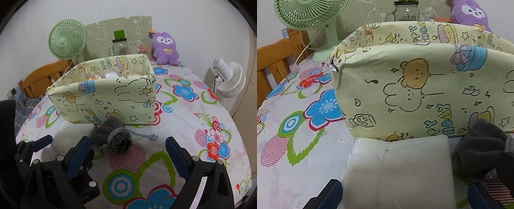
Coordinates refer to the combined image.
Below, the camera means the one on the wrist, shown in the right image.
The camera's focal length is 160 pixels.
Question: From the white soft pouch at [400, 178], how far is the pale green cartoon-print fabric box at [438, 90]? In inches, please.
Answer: approx. 2.8 inches

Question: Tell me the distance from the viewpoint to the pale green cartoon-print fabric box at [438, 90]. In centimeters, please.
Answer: approx. 11.4 centimeters

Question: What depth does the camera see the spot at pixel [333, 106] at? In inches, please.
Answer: approx. 8.9 inches

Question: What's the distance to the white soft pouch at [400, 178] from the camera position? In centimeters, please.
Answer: approx. 10.2 centimeters

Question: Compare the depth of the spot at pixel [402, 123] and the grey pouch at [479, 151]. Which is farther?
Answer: the spot at pixel [402, 123]

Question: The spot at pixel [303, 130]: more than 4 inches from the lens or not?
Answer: yes

